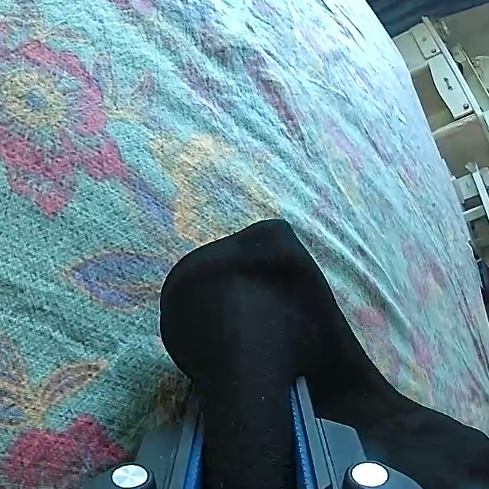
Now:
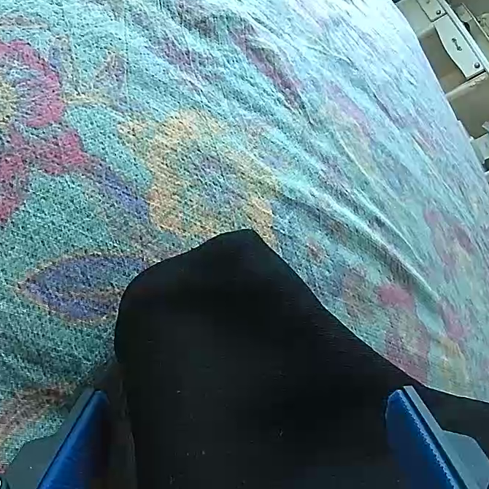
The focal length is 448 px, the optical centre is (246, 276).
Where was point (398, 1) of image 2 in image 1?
[395, 37]
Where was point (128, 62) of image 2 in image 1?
[158, 84]
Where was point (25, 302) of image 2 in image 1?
[70, 286]
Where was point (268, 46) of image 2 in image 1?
[276, 78]
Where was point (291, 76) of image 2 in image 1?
[294, 108]
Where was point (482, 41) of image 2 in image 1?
[473, 82]
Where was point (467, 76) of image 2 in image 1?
[455, 116]
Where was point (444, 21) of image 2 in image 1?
[438, 60]
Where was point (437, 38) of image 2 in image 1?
[429, 76]
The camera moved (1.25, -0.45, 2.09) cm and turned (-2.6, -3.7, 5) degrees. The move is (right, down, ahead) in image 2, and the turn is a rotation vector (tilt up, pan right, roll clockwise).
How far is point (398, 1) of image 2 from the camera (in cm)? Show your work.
In image 1: (395, 37)
Lens distortion: too large to triangulate
Depth by eye ≈ 254.9 cm
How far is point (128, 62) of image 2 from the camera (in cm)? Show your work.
In image 1: (158, 84)
Lens distortion: too large to triangulate
Depth by eye ≈ 16.3 cm
